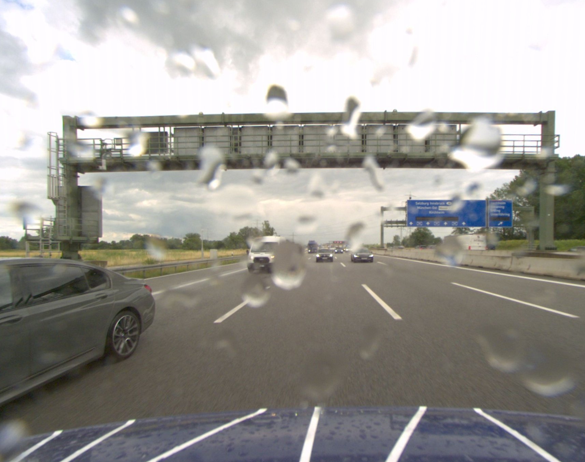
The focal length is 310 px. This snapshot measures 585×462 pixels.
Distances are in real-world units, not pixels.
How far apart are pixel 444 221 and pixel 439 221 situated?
0.96 meters

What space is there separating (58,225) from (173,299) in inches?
484

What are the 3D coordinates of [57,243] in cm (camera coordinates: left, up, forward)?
(1193, -72, 1714)

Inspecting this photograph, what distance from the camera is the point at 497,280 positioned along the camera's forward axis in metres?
12.9

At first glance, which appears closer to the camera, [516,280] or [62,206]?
[516,280]

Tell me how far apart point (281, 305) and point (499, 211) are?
222 feet

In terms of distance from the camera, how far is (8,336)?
3.04 m

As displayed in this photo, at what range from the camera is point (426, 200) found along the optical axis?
2464 inches

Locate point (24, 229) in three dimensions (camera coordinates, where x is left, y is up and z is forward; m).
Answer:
(13.95, 0.00, 17.76)

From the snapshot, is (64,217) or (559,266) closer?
(559,266)

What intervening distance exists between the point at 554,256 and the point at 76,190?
1031 inches

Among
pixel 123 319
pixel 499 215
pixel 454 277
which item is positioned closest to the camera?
pixel 123 319

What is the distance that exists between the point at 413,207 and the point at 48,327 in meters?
65.9

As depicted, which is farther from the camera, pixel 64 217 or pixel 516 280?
pixel 64 217

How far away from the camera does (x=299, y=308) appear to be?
328 inches

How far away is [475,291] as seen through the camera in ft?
33.8

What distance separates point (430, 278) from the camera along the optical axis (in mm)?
14516

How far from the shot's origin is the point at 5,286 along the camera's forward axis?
337 centimetres

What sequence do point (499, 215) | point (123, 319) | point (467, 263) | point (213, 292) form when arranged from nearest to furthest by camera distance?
point (123, 319), point (213, 292), point (467, 263), point (499, 215)

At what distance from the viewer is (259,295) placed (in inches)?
434

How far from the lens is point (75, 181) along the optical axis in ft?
63.1

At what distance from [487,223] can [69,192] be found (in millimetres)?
67476

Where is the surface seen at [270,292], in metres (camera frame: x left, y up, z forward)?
(0.75, -2.32, 11.58)
